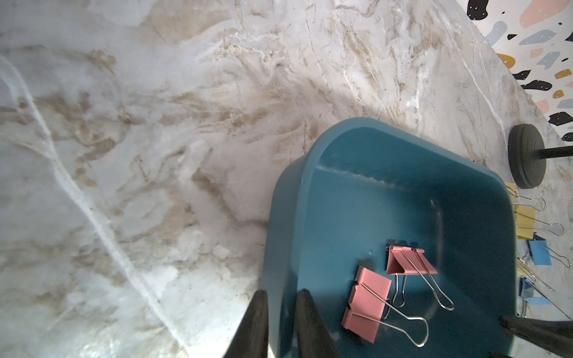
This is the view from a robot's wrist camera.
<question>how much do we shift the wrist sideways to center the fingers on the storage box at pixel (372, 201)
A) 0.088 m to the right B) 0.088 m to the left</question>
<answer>A) 0.088 m to the right</answer>
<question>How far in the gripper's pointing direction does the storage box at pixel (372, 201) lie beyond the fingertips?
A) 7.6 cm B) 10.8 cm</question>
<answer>B) 10.8 cm</answer>
